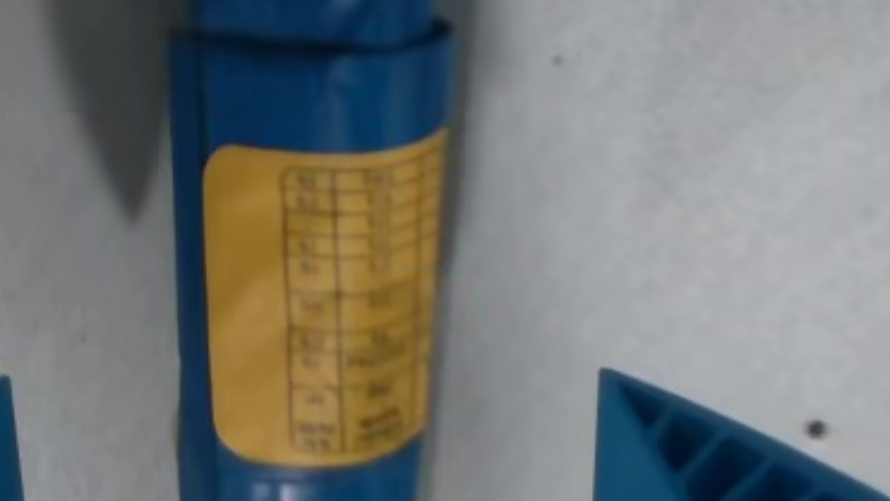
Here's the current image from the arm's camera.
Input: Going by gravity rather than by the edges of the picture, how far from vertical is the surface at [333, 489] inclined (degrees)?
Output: approximately 83 degrees
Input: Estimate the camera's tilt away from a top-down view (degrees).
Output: approximately 23 degrees
